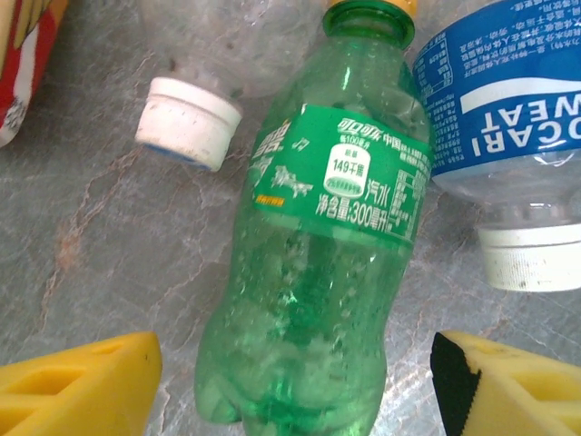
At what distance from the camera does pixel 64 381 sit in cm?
7.2

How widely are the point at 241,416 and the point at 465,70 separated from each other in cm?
12.5

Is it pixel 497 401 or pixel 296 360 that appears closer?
pixel 497 401

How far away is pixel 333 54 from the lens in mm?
111

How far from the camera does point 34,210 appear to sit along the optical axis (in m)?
0.153

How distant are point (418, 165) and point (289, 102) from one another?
0.042m

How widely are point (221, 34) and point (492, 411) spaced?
164 millimetres

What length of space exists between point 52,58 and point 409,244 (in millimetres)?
167

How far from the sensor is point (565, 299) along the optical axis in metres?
0.156

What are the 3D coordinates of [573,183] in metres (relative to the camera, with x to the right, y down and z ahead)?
(0.088, -0.011, 0.108)

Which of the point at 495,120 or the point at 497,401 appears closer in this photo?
the point at 497,401

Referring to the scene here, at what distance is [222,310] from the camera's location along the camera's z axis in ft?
0.386

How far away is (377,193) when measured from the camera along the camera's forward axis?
9.6cm

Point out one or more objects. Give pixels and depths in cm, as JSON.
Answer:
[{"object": "white cap", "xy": [189, 121], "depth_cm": 11.0}, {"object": "green plastic bottle", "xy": [318, 273], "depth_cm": 9.8}]

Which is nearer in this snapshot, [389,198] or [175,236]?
[389,198]

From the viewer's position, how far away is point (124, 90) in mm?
156

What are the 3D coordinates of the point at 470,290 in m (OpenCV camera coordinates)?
(0.081, 0.031, 0.155)

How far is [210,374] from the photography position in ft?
0.370
